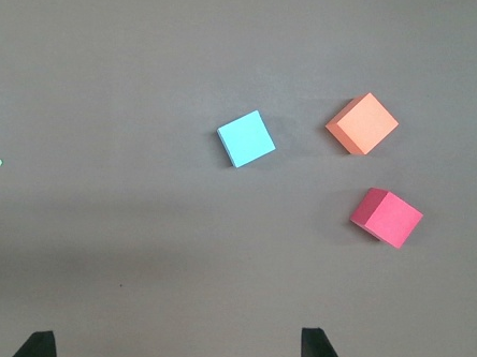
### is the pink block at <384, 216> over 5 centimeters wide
yes

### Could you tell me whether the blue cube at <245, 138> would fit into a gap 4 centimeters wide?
no

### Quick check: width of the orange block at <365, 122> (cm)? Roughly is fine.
7 centimeters

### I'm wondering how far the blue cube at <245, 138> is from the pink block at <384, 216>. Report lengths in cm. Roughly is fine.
22 centimeters

